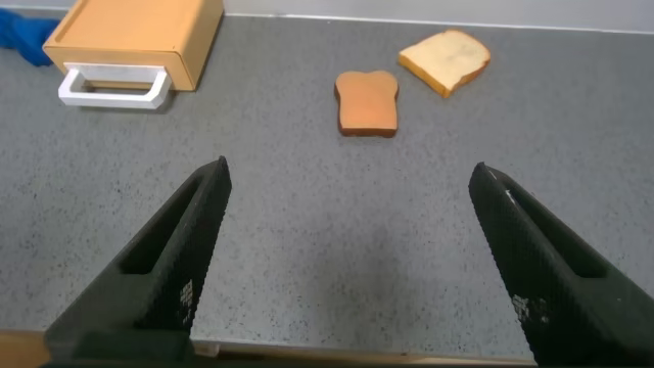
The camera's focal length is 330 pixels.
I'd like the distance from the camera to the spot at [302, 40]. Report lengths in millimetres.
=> I'd estimate 584 millimetres.
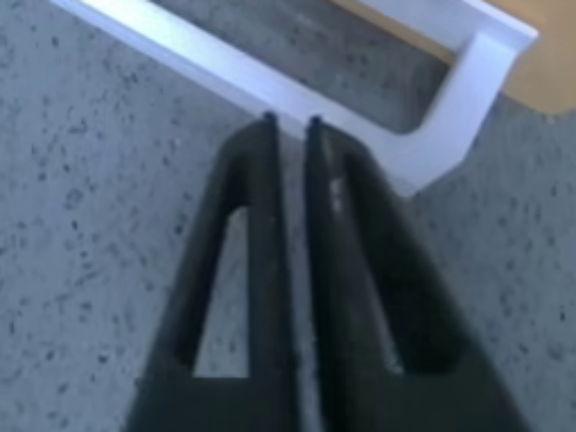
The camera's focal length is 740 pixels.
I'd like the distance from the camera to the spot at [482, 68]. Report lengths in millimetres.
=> I'd estimate 224 millimetres.
